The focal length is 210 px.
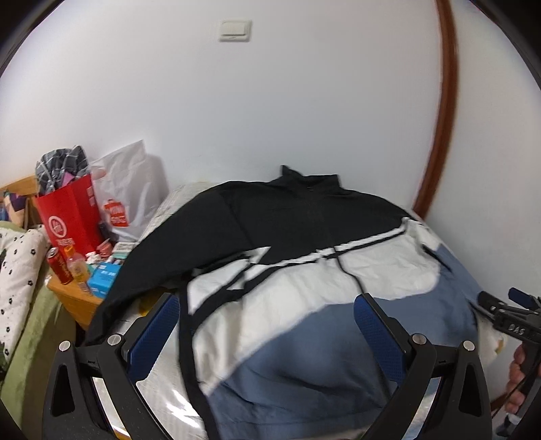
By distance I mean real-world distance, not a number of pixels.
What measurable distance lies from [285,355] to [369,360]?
0.337ft

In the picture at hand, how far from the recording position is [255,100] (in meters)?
0.501

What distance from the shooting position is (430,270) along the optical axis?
36.9cm

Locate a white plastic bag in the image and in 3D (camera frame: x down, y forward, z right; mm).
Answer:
(132,193), at (-118, 511, -394)

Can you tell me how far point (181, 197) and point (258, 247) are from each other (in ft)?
0.949

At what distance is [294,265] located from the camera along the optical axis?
35.0cm

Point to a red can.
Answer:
(61, 267)

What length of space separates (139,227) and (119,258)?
4.63 inches

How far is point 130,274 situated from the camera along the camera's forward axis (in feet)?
0.969

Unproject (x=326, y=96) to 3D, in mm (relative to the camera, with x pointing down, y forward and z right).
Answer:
(-400, 495, 174)

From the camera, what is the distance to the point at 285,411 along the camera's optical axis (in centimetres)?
14.9

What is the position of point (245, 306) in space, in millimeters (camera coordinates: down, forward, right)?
(103, 281, -31)

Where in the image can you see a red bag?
(69,216)

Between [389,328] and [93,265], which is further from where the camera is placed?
[93,265]

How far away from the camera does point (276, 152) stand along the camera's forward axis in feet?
1.947

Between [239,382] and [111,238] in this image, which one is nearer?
[239,382]

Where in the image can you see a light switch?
[235, 29]

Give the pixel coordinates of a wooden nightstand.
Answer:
[72,298]

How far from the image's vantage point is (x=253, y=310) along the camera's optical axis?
0.906 ft

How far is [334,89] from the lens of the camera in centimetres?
48.1

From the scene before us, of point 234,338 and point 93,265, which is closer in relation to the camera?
point 234,338

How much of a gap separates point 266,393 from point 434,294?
14.74 inches
